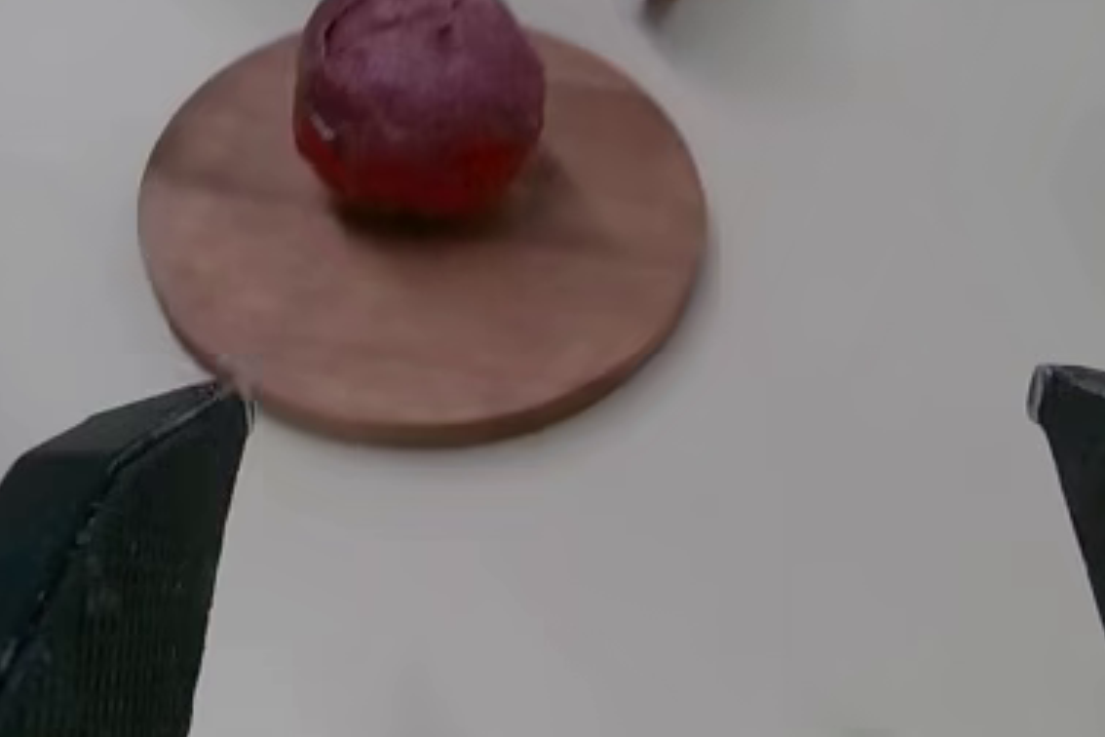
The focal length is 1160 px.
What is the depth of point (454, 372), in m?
0.256
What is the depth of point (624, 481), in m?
0.250
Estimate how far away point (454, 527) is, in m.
0.240
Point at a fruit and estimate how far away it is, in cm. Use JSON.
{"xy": [416, 118], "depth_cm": 25.2}
